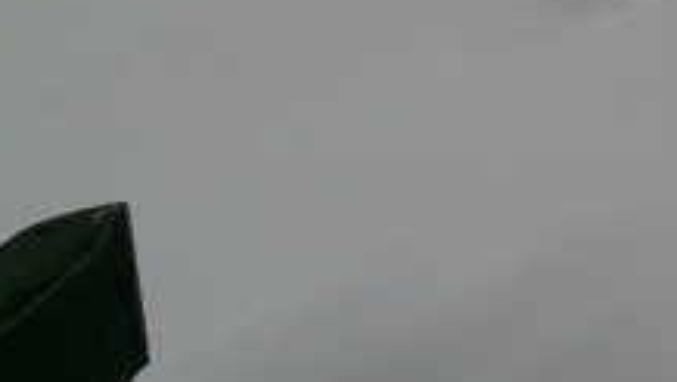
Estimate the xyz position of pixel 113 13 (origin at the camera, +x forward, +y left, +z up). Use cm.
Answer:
(30.7, 9.5, 7.5)

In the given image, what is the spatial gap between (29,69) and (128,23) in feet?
0.142

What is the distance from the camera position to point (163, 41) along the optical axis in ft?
0.956

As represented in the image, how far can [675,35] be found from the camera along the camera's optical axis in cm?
25.9

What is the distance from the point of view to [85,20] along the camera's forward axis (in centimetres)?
30.7

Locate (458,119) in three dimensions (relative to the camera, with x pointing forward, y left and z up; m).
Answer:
(0.244, -0.044, 0.026)

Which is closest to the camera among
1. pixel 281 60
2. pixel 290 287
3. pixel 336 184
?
pixel 290 287

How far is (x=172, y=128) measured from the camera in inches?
10.18

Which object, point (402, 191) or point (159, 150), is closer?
point (402, 191)

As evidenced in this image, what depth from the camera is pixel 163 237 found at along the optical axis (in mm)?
227

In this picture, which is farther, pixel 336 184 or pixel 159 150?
pixel 159 150

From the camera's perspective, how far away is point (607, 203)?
0.213 meters

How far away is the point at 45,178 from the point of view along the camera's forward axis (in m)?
0.250

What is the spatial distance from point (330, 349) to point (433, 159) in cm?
7.8

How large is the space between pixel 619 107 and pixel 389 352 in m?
0.127

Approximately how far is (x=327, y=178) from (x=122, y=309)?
14.6 centimetres

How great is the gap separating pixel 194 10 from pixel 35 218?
11.4cm

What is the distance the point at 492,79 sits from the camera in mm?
256

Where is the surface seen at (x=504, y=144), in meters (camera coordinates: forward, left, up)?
(0.235, -0.059, 0.016)

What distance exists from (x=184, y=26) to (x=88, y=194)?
9.1 centimetres

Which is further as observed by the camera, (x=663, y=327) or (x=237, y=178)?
(x=237, y=178)

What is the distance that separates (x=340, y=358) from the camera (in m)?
0.192

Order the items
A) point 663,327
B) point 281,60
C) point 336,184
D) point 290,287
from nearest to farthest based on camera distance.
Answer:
point 663,327 → point 290,287 → point 336,184 → point 281,60
